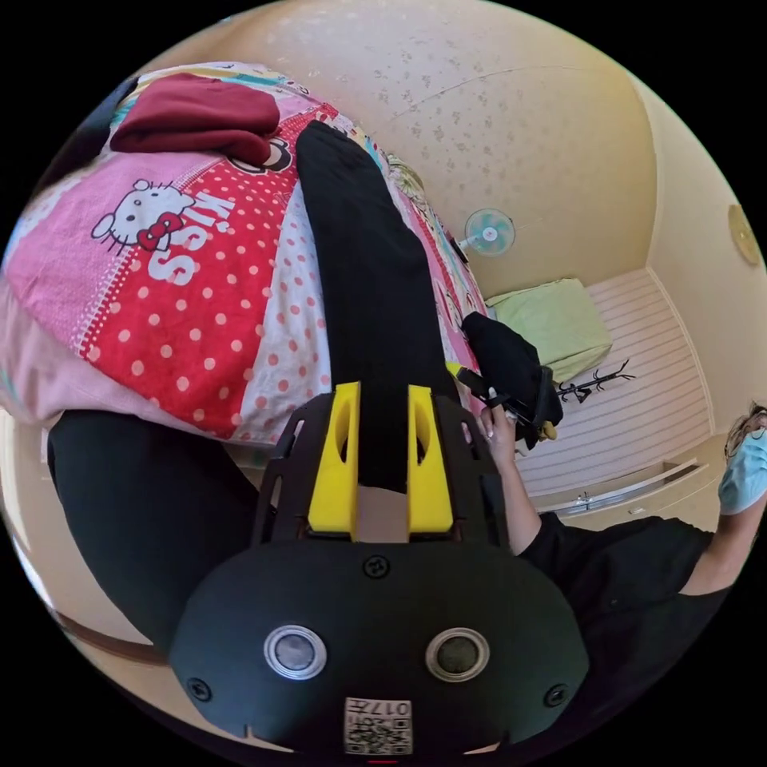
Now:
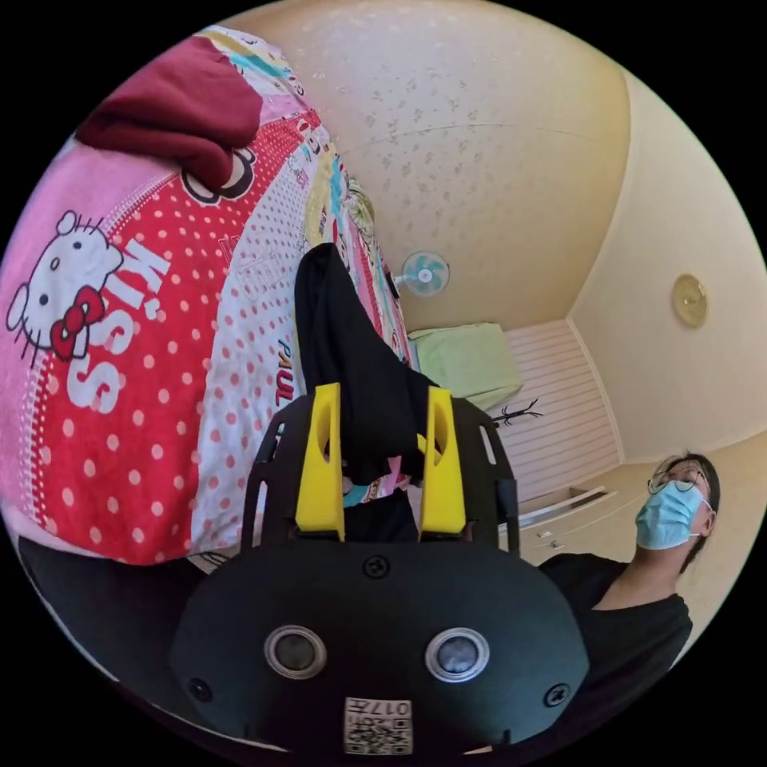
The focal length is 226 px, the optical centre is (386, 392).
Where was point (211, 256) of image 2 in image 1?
[268, 202]
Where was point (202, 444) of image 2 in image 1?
[263, 321]
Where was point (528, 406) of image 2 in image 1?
[619, 368]
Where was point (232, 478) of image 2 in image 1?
[291, 361]
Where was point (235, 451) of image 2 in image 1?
[296, 336]
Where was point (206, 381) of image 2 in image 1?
[270, 276]
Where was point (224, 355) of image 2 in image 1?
[288, 262]
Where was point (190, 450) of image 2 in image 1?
[251, 323]
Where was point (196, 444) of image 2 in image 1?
[257, 320]
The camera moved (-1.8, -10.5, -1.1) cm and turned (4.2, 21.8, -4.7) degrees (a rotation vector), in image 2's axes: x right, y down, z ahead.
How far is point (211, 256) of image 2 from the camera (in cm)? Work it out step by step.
Same point in image 1: (268, 202)
Lens distortion: too large to triangulate
Depth: about 16.9 cm
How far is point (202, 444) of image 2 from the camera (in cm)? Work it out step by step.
Same point in image 1: (263, 321)
Lens distortion: too large to triangulate
Depth: about 14.2 cm
